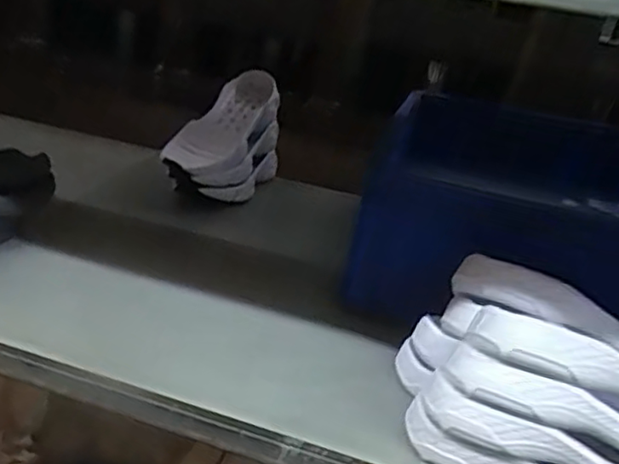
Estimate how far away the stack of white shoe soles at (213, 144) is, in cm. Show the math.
Opposite edges: (242, 73), (241, 203)
Actual size ≈ 20.5 cm
Size in pixels = √((242 - 241)² + (203 - 73)²) = 130 px
Focal length ≈ 670 px
Distance = focal length × actual size / size in pixels = 670 × 20.5 / 130 = 105.7 cm
